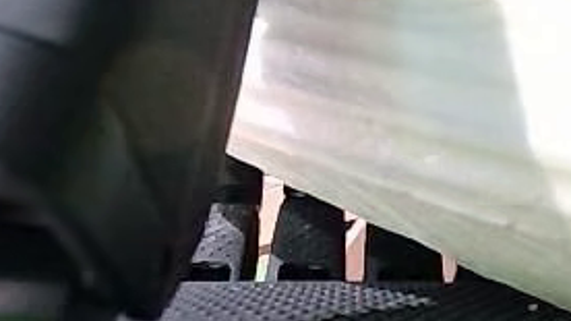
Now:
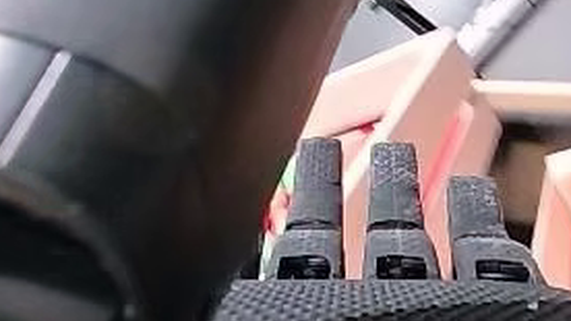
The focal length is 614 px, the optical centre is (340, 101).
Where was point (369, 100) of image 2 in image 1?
hidden
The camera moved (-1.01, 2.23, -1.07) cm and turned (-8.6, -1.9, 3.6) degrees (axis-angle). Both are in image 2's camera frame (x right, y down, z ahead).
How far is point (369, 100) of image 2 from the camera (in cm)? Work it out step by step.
Match in image 1: hidden, so can't triangulate
Estimated depth ≈ 56.5 cm
